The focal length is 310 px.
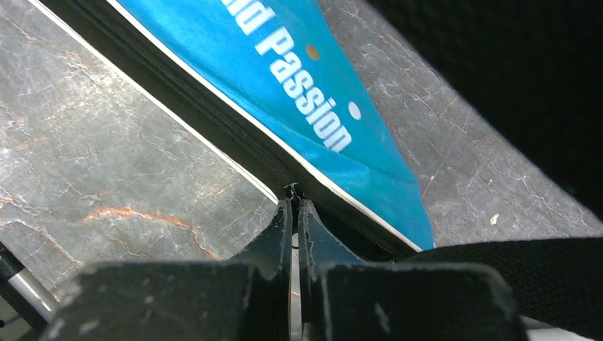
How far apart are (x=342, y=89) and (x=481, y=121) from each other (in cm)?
16.0

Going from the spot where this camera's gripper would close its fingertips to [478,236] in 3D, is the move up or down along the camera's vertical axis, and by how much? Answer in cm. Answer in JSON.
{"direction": "down", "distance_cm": 4.0}

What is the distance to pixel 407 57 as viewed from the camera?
237 millimetres

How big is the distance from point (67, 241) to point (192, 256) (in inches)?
3.60

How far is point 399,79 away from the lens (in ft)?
0.784

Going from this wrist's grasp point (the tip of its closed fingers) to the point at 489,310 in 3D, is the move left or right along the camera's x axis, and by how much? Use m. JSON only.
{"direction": "right", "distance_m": 0.021}

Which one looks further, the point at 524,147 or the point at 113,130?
the point at 524,147

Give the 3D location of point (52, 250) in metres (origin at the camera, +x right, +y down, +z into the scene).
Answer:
(-0.184, 0.059, 0.226)

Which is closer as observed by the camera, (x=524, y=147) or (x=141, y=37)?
(x=141, y=37)

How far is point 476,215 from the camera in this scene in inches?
10.38

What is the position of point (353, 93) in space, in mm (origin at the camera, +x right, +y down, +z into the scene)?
(28, -41, 162)

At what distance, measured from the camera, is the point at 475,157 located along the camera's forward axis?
25.6 centimetres

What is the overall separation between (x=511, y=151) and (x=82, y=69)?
0.339 m

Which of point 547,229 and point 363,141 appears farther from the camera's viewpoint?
point 547,229

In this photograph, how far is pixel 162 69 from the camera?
14.0cm

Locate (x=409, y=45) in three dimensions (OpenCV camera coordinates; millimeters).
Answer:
(84, -98, 236)

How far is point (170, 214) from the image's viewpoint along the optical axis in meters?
0.233

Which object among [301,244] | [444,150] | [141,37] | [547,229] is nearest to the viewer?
[301,244]

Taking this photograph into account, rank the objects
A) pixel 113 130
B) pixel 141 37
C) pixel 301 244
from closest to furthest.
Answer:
pixel 301 244
pixel 141 37
pixel 113 130

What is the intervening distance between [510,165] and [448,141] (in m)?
0.062

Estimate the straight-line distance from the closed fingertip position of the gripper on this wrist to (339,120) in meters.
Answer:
0.047

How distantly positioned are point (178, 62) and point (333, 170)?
0.086 m

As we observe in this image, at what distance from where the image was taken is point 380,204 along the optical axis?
0.495ft

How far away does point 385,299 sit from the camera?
32 millimetres

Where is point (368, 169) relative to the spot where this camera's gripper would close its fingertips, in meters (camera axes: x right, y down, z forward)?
(0.036, -0.018, 0.004)

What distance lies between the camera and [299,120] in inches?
5.71
